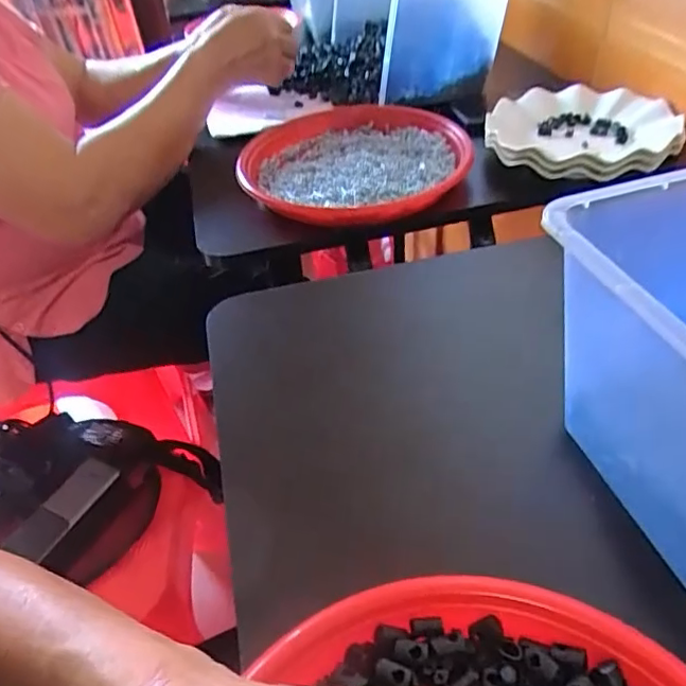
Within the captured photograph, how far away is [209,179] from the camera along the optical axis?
2.405 ft

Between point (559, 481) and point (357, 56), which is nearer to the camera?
point (559, 481)

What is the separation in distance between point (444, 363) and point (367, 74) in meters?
0.484

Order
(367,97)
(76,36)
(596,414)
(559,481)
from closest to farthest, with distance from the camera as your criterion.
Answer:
1. (596,414)
2. (559,481)
3. (367,97)
4. (76,36)

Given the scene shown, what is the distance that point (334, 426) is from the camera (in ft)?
1.993

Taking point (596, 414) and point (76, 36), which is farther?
point (76, 36)

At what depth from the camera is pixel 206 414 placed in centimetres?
145.8

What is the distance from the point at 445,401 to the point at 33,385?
58.8 centimetres

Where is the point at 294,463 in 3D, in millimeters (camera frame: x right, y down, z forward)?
(-51, 126, 635)

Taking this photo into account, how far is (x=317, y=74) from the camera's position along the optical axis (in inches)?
34.18

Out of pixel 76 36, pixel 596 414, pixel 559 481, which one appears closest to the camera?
pixel 596 414

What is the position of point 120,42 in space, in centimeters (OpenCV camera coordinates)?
(-73.6, -99.1, 202.6)

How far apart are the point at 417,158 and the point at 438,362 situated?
235mm

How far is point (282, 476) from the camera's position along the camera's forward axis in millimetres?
639

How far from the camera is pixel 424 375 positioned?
1.873 ft

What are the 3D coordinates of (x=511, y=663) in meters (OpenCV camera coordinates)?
(0.075, 0.142, 0.269)

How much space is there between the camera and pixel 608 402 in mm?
337

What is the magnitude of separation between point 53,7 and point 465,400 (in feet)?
7.126

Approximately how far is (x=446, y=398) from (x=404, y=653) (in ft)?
1.062

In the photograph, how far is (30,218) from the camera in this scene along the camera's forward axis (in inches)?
25.05

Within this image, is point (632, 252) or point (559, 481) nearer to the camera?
point (632, 252)

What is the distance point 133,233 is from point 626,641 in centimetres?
83.7

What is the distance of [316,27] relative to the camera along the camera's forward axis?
0.968 m
